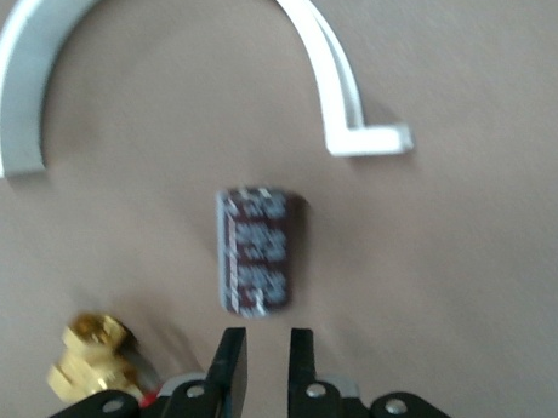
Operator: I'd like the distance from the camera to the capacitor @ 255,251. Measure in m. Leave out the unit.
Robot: 0.181
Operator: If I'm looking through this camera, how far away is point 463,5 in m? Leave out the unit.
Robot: 0.164
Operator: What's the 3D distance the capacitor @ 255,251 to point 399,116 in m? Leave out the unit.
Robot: 0.076
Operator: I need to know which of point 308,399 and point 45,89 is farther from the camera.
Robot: point 45,89
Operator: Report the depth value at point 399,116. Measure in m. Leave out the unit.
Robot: 0.178
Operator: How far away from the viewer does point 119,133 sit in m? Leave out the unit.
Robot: 0.217
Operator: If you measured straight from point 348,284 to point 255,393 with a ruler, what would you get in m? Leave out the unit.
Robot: 0.070
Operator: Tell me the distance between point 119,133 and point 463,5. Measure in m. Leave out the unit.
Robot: 0.155
